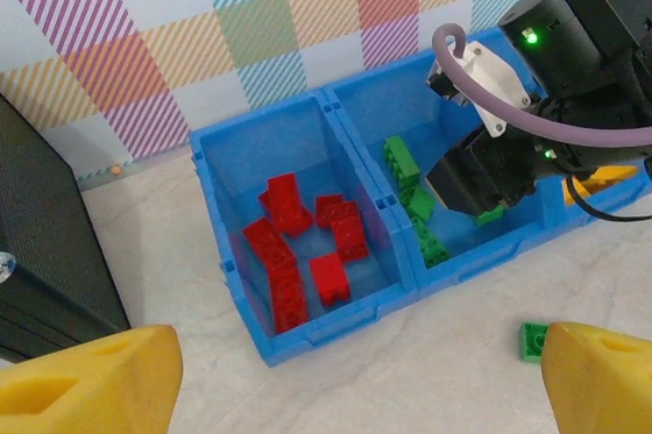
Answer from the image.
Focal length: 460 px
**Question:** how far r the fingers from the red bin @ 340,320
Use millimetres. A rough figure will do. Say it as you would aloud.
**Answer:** Three hundred thirty-four millimetres

